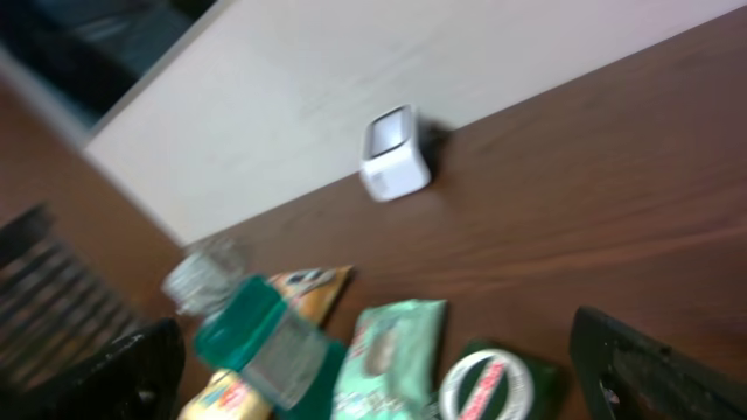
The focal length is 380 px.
<question>Say the depth of the teal packet. [cm]</question>
<answer>26.3</answer>
<question>Say the depth of the white barcode scanner. [cm]</question>
<answer>51.1</answer>
<question>right of the claw: the white barcode scanner? (Y/N)</question>
<answer>Y</answer>
<question>In the left-right direction, how far is the teal packet from the fingers (cm)? Count left as positive.</question>
<answer>-0.8</answer>
<question>In the camera on the hand, the teal packet is how much up or down from the gripper center line (cm)? Positive means down.</question>
<answer>15.2</answer>
